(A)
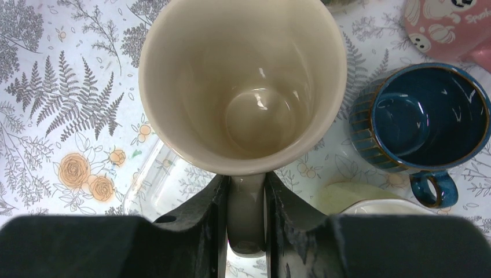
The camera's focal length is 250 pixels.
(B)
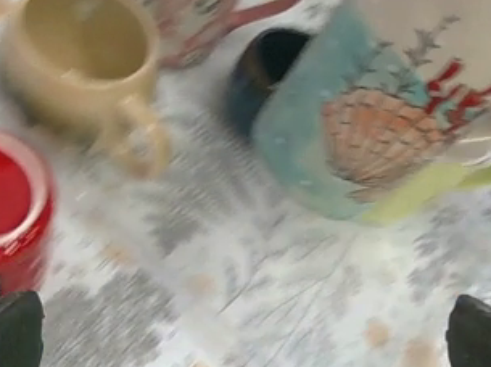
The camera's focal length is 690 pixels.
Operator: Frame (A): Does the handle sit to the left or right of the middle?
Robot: right
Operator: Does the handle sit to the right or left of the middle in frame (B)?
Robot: left
